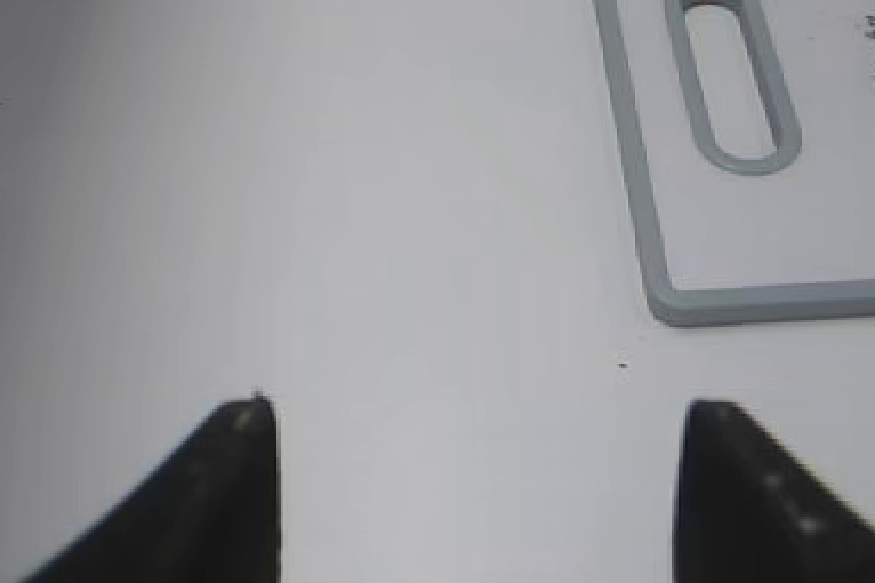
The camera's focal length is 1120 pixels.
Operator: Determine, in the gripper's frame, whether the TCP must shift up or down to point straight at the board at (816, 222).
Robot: down
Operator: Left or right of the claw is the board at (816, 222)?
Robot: right
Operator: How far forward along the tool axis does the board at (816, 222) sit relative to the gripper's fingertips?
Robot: 26.8 centimetres
